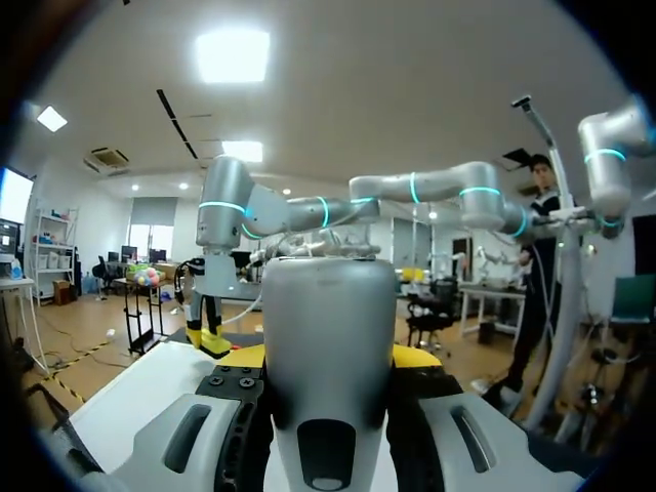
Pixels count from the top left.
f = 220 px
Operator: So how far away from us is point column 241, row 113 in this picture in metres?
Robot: I'd estimate 1.93 metres.
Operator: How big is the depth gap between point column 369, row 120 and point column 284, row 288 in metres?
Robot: 2.08 metres, approximately.
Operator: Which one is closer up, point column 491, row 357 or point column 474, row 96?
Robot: point column 474, row 96
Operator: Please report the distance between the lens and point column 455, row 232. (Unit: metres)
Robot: 5.10 metres from the camera.
